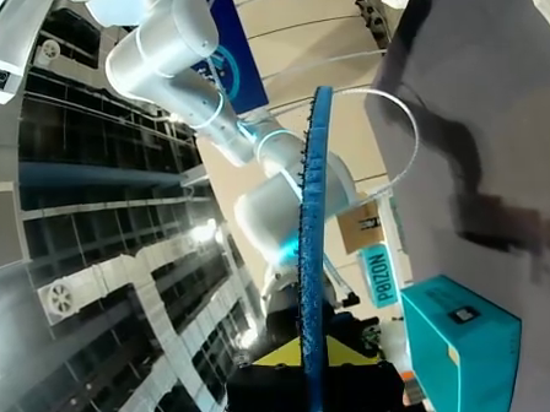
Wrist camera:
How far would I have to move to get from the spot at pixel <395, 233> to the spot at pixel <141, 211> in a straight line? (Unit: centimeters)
603 cm

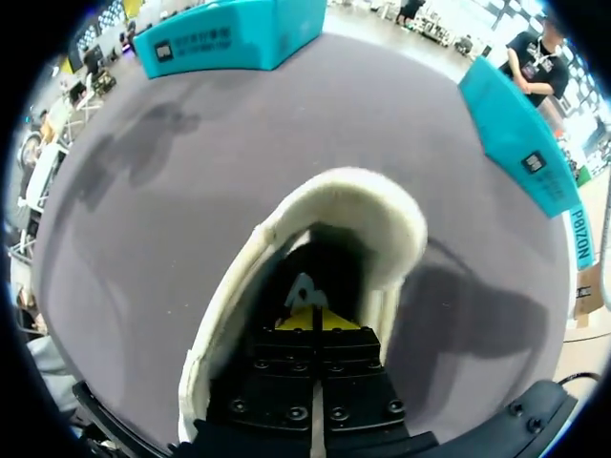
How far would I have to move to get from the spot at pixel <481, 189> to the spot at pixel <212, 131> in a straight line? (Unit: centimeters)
38 cm

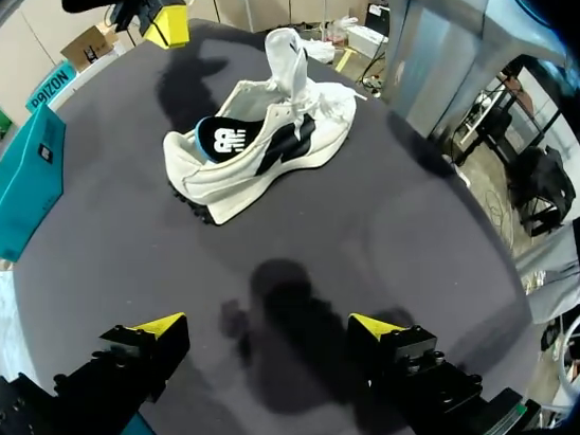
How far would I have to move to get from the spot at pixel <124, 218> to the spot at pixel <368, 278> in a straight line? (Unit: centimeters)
36 cm

